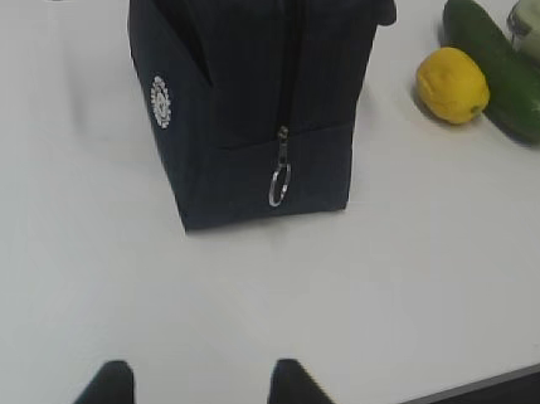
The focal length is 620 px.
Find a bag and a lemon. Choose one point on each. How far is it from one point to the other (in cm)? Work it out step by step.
Bag: pixel (252, 84), depth ~ 32.7 cm
Lemon: pixel (452, 83), depth ~ 47.2 cm
Difference across the image ~ 17.0 cm
Depth difference = 47.2 - 32.7 = 14.5 cm
Distance = sqrt(difference across the image**2 + depth difference**2) = sqrt(17.0**2 + 14.5**2) = 22.3 cm
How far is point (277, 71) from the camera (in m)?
0.325
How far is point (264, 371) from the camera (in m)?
0.360
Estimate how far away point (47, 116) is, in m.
0.484
